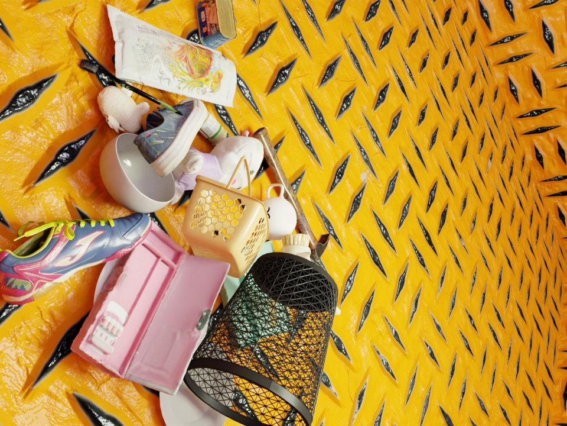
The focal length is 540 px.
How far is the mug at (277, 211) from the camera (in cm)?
112.9
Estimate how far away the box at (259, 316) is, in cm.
105.8
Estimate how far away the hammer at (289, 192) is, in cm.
120.7
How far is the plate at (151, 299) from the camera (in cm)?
88.9
